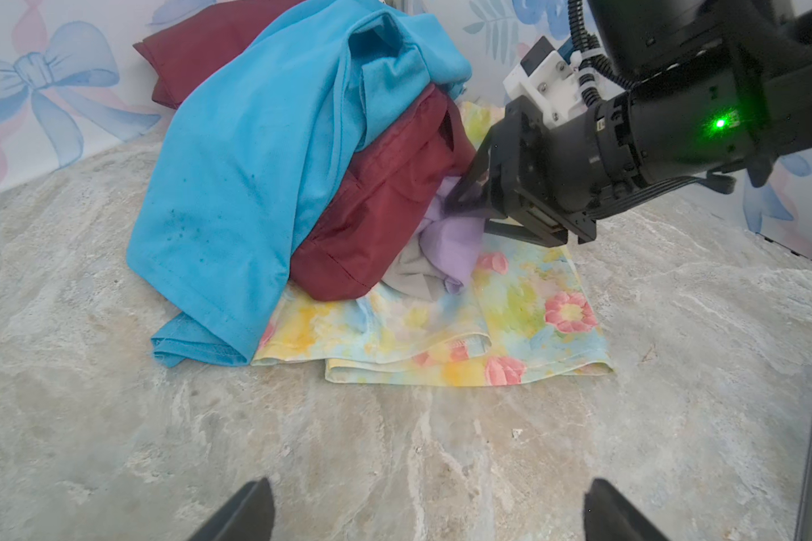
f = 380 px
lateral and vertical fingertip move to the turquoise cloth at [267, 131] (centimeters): left by 12.6, up by 5.1
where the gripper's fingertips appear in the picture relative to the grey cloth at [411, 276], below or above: below
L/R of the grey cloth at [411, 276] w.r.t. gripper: left
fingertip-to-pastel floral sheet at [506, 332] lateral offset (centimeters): right by 7.2
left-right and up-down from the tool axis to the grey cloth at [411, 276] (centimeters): left by 1.1, down by 6.0
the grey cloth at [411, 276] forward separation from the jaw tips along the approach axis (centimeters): 24.2
